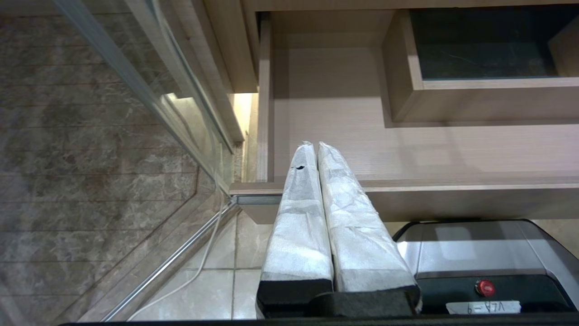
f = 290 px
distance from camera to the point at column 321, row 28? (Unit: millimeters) 590 millimeters.
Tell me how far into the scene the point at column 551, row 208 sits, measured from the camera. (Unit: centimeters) 42 centimeters.
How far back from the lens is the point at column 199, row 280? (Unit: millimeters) 701 millimeters.
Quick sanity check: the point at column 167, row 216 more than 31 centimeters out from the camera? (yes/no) Yes.
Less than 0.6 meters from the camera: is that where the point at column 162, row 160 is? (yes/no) No.
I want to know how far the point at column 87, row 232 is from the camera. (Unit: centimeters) 73 centimeters.
